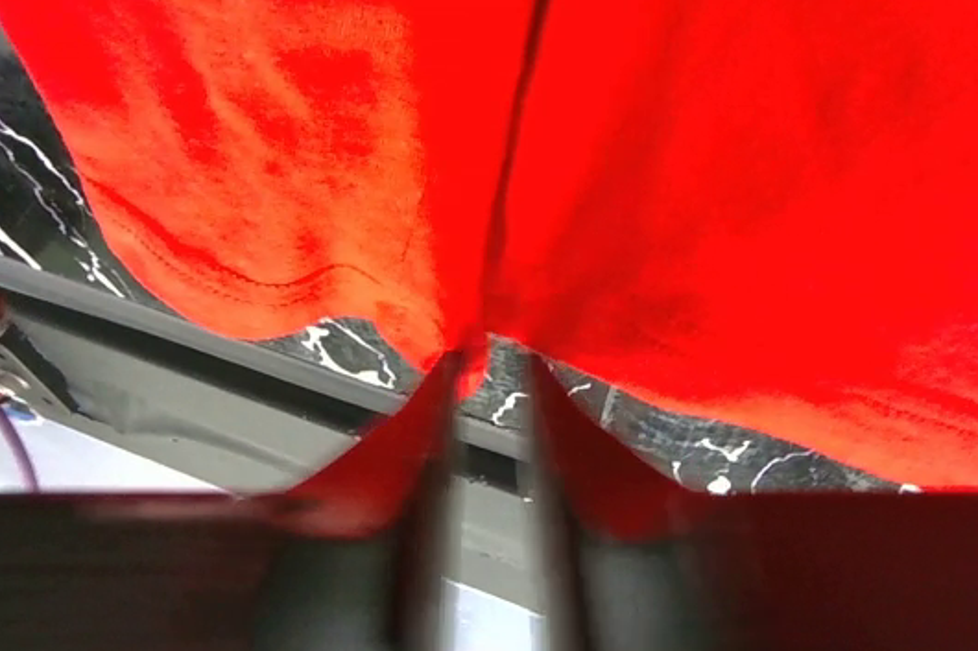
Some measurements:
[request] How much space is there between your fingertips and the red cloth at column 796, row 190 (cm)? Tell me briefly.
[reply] 7.1 cm in a straight line.
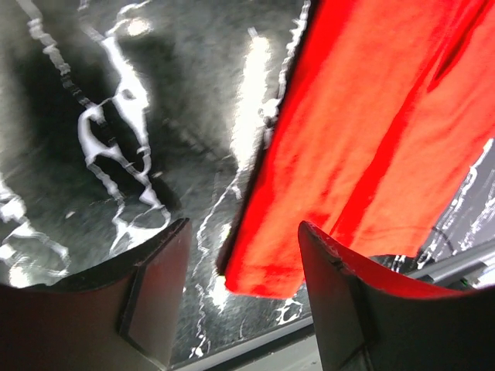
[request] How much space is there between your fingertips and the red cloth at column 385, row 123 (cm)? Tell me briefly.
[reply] 12.0 cm in a straight line.
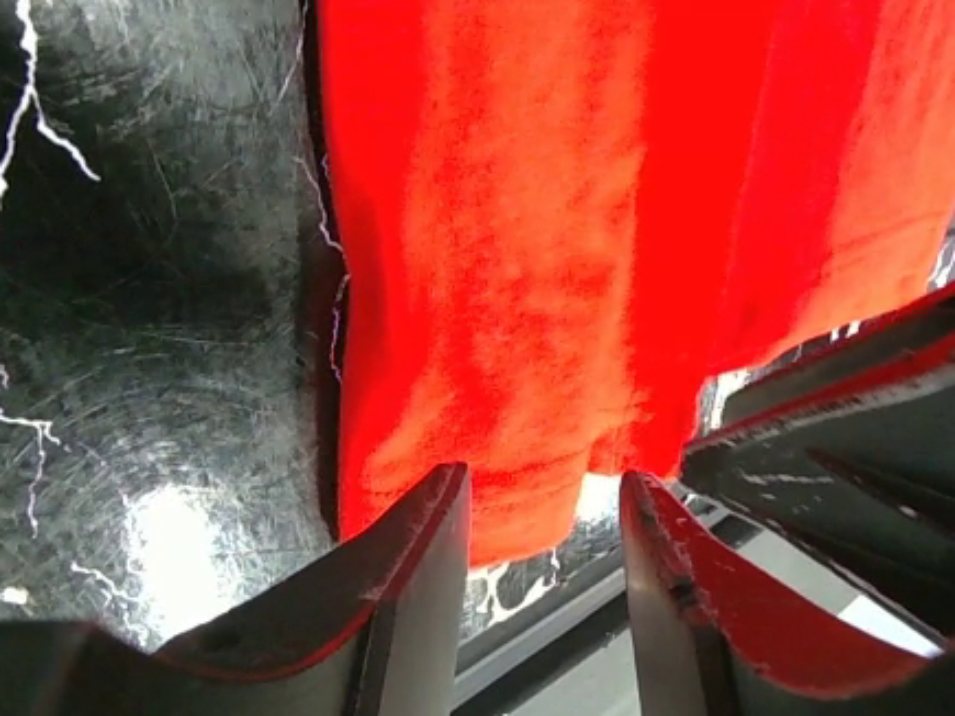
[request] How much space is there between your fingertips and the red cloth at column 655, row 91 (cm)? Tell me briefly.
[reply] 8.3 cm in a straight line.
